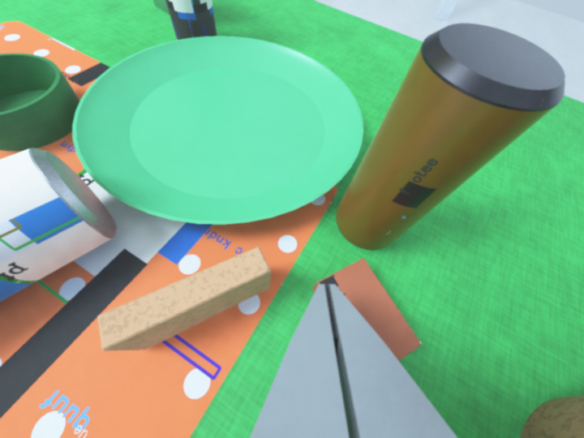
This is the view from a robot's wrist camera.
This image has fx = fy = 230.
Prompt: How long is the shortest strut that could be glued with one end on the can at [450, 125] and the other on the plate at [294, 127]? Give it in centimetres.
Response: Around 1 centimetre.

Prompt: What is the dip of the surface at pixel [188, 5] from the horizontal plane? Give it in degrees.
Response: Around 90 deg.

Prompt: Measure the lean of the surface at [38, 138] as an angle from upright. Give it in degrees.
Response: Around 8 deg.

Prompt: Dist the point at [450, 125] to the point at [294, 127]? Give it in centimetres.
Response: Around 18 centimetres.

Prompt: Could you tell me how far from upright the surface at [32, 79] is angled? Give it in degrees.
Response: Around 6 deg.

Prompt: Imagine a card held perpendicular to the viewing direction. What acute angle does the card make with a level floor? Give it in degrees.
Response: Around 30 deg.

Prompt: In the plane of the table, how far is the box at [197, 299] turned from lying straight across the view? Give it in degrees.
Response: Around 28 deg.

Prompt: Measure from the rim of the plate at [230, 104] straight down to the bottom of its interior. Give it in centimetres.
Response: Around 2 centimetres.

